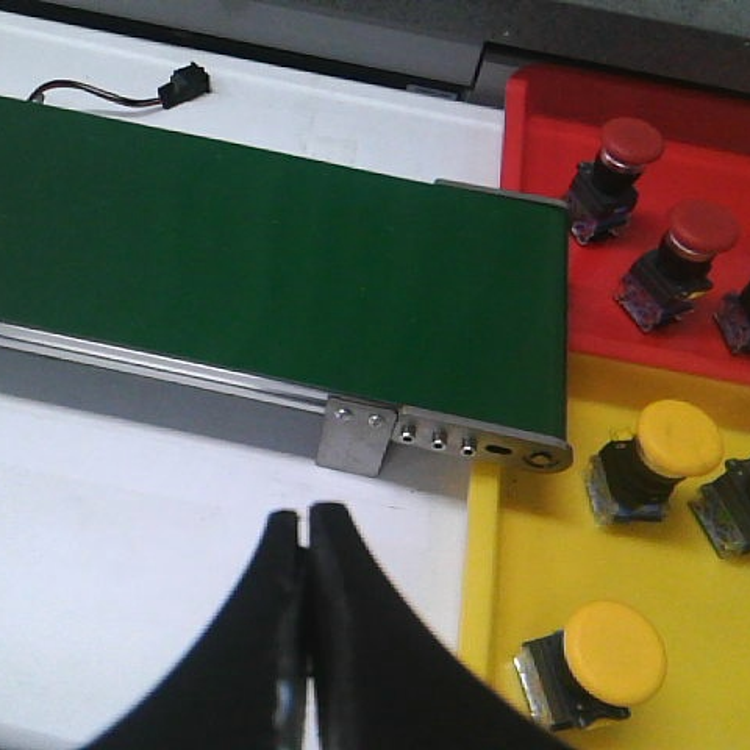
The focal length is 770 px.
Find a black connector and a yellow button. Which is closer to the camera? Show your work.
Black connector: at (189, 82), depth ≈ 55.7 cm
Yellow button: at (613, 649), depth ≈ 29.1 cm
Comparison: 29.1 < 55.7
Closer: yellow button
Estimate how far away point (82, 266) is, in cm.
38.2
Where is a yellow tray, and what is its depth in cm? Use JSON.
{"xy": [728, 617], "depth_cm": 37.7}
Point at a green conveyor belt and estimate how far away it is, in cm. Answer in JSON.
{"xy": [349, 282], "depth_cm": 39.0}
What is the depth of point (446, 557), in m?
0.39
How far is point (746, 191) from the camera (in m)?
0.55
